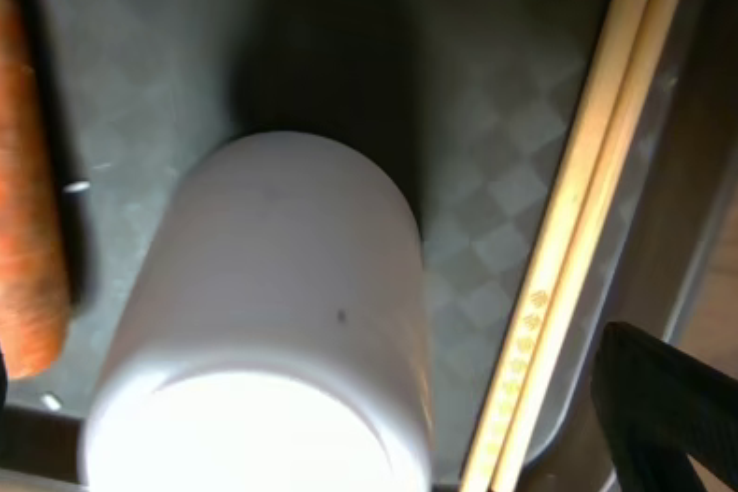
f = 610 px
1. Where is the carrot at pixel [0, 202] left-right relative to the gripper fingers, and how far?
left: 7.1 centimeters
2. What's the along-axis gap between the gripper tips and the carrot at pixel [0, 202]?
6.0 centimeters
